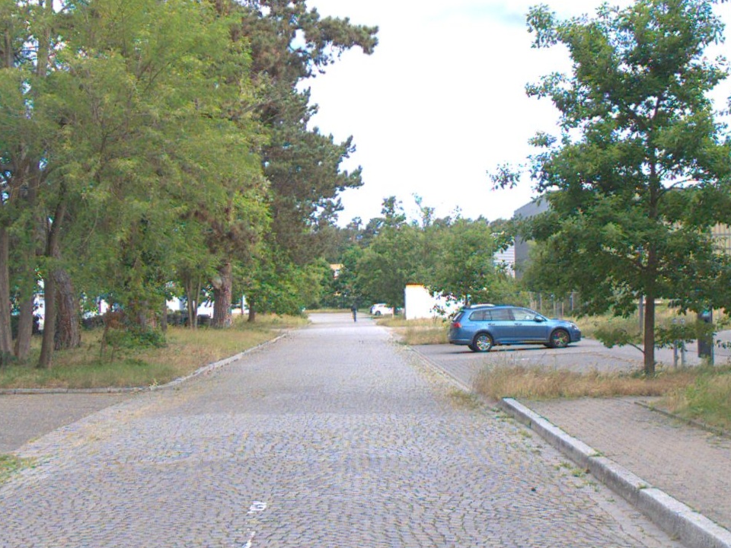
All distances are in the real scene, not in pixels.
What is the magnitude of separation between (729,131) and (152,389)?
39.1 feet

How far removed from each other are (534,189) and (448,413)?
507cm

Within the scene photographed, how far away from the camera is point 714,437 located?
42.9ft

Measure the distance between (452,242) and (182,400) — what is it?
32.8 metres

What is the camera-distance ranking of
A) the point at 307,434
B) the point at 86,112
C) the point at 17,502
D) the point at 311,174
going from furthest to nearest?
the point at 311,174 > the point at 86,112 > the point at 307,434 > the point at 17,502

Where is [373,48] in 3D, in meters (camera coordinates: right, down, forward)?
(0.25, -6.61, 37.92)

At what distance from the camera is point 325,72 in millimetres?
38319

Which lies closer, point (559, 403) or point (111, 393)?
point (559, 403)

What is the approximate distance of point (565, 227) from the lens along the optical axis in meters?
21.6

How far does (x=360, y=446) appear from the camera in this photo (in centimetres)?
1356

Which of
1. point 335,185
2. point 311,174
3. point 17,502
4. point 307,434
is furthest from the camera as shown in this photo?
point 335,185

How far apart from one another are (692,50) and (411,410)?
7656mm

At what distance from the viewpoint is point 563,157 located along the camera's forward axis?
62.9 feet

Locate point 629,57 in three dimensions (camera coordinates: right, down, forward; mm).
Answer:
(4398, -3448, 20624)

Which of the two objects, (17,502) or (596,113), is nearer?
(17,502)

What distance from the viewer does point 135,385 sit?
24.4 meters

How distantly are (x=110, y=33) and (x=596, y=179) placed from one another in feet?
33.3

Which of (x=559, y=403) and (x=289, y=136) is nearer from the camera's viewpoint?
(x=559, y=403)

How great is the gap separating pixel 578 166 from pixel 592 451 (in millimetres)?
7900

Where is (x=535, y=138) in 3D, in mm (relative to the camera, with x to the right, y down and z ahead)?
(2829, -2132, 20472)

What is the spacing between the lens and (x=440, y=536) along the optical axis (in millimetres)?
8392

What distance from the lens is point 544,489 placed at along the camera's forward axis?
34.8 feet

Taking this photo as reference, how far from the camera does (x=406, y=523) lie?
8.76m
